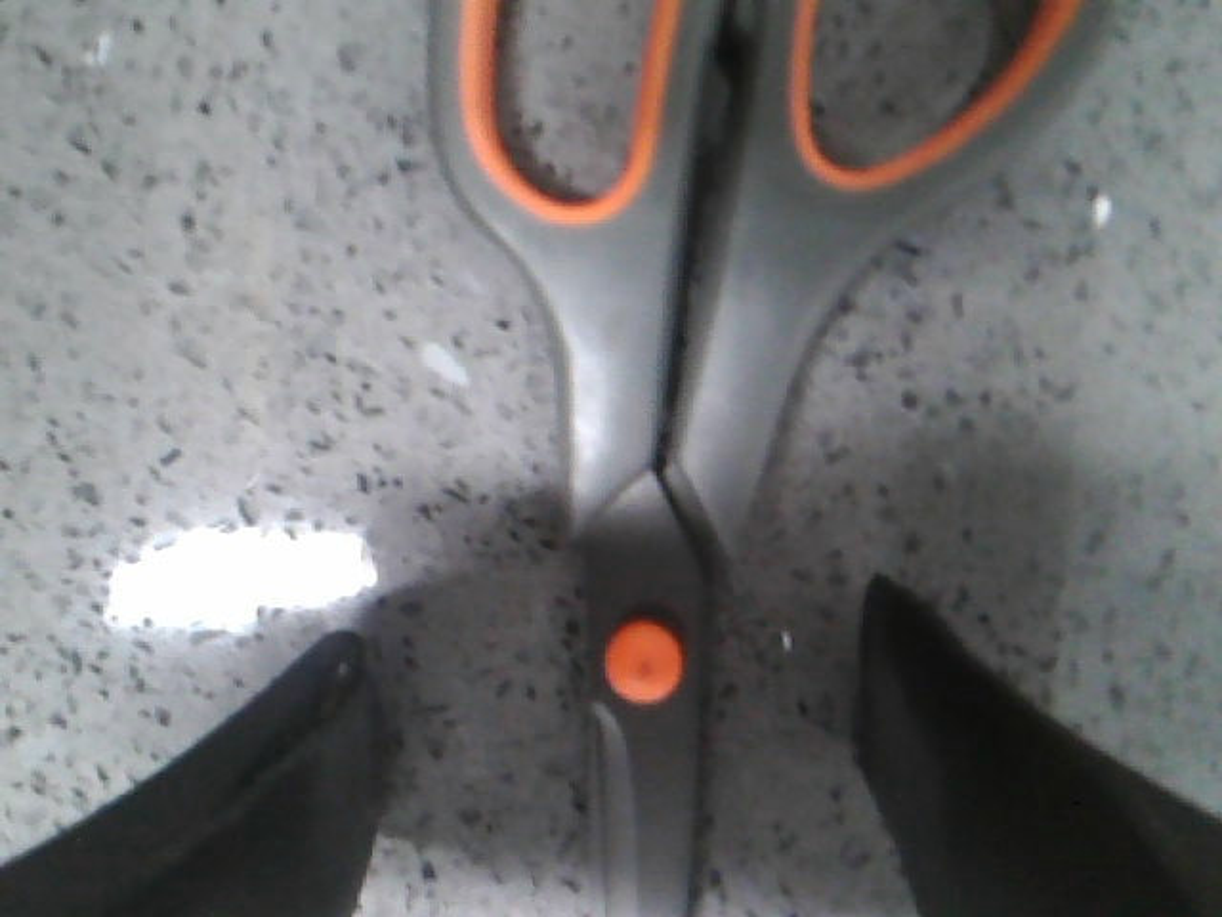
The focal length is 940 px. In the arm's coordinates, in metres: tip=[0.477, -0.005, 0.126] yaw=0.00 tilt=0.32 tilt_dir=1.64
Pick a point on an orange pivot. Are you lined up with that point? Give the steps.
Orange pivot: at (642, 663)
Going straight down, the gripper lands at: (629, 686)
Offset right in the image: about 0.002 m
Offset up in the image: about 0.003 m
Image right, in the arm's axes = (cos(yaw), sin(yaw)) = (cos(0.00), sin(0.00)) = (1.000, 0.000)
Image up, in the arm's axes = (-sin(yaw), cos(yaw)) = (0.000, 1.000)
Move = offset right * image right + offset up * image up = 0.002 * (1.000, 0.000) + 0.003 * (0.000, 1.000) = (0.002, 0.003) m
Goal = tip + move = (0.477, -0.005) + (0.002, 0.003) = (0.479, -0.002) m
Length of the move = sqrt(0.002^2 + 0.003^2) = 0.004 m
Lined up (within 0.02 m)? 0.004 < 0.02, so yes
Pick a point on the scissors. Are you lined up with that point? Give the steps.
Scissors: at (680, 367)
Going straight down, the gripper lands at: (629, 686)
Offset right in the image: about 0.008 m
Offset up in the image: about 0.040 m
Image right, in the arm's axes = (cos(yaw), sin(yaw)) = (cos(0.00), sin(0.00)) = (1.000, 0.000)
Image up, in the arm's axes = (-sin(yaw), cos(yaw)) = (0.000, 1.000)
Move = offset right * image right + offset up * image up = 0.008 * (1.000, 0.000) + 0.040 * (0.000, 1.000) = (0.008, 0.040) m
Goal = tip + move = (0.477, -0.005) + (0.008, 0.040) = (0.485, 0.035) m
Length of the move = sqrt(0.008^2 + 0.040^2) = 0.041 m
Lined up (within 0.02 m)? 0.041 >= 0.02, so no
